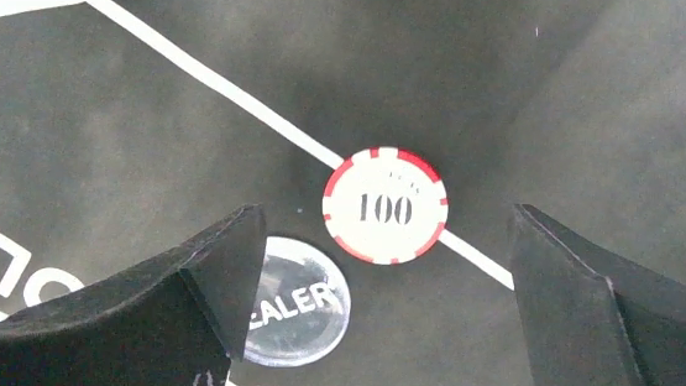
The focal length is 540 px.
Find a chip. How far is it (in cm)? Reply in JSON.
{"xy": [386, 202], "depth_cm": 17.2}
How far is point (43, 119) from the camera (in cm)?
16.9
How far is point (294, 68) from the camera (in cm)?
16.0
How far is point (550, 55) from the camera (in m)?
0.156
